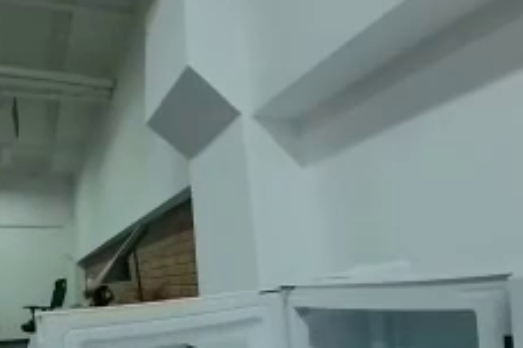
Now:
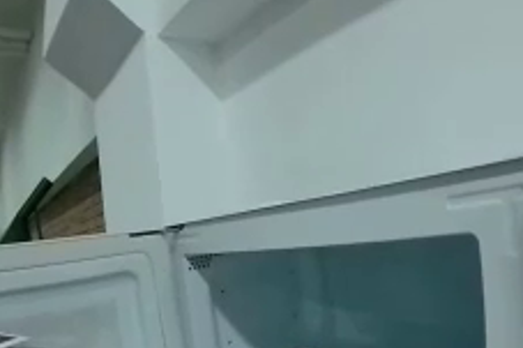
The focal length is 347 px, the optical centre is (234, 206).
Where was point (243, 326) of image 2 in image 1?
out of view
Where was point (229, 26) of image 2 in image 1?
[310, 107]
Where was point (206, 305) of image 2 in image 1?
[305, 343]
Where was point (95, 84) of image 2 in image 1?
[190, 147]
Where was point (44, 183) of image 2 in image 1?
[141, 226]
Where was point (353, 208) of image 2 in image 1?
[410, 290]
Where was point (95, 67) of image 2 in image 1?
[192, 135]
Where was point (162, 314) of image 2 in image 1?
out of view
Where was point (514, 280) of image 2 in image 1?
[495, 336]
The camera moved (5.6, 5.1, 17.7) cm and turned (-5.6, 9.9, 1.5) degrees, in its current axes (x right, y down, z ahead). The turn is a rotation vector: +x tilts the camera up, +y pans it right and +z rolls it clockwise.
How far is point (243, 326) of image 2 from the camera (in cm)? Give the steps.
In image 1: out of view, so can't triangulate
Estimated depth ≈ 43.8 cm
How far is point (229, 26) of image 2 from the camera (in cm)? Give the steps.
In image 1: (310, 107)
Lens distortion: too large to triangulate
Estimated depth ≈ 78.6 cm
